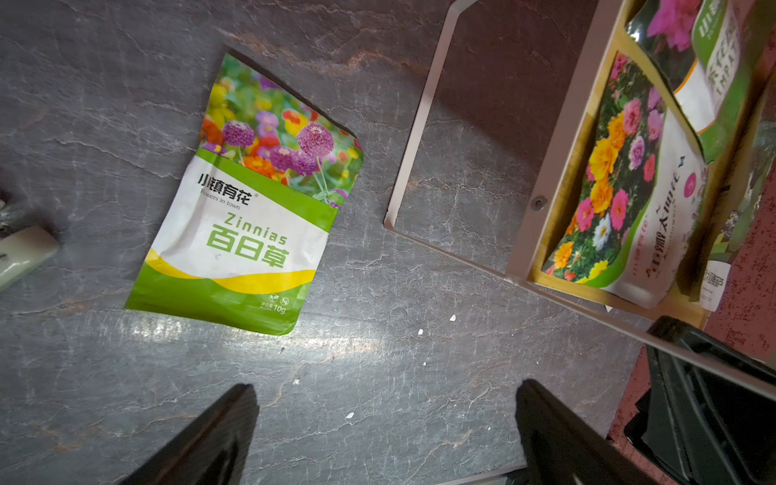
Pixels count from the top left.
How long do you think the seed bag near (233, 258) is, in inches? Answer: 6.8 in
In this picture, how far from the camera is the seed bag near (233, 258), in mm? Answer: 213 mm
